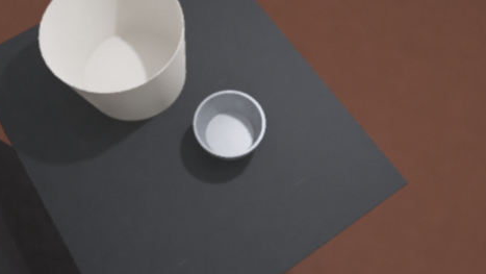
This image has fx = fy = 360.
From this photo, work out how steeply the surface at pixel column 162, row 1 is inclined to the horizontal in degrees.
84 degrees
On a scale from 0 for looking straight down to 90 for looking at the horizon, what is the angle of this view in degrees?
21 degrees
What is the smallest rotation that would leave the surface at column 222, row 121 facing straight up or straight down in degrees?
0 degrees
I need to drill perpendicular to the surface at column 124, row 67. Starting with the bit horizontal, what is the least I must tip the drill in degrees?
90 degrees
